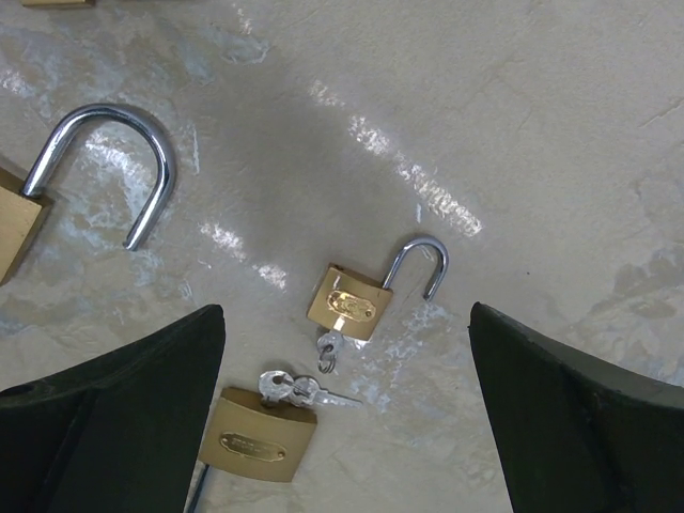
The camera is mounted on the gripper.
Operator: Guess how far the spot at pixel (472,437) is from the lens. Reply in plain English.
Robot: Roughly 263 mm from the viewpoint.
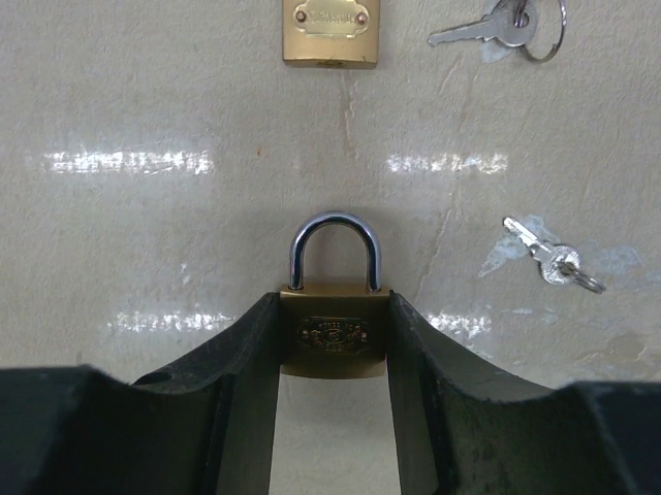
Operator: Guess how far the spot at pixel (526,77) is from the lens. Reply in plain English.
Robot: Roughly 135 mm from the viewpoint.
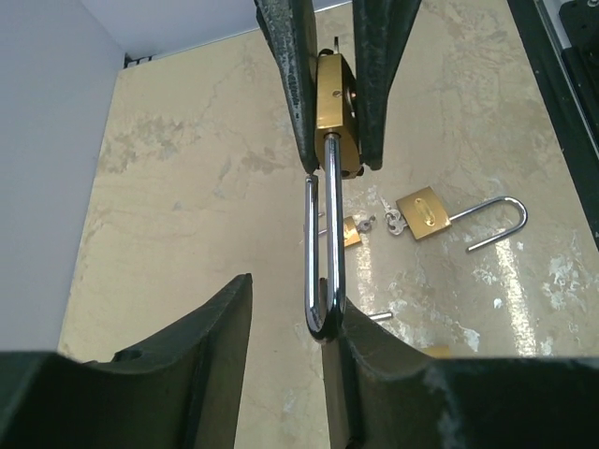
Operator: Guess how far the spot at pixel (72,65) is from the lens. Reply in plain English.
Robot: Roughly 632 mm from the viewpoint.
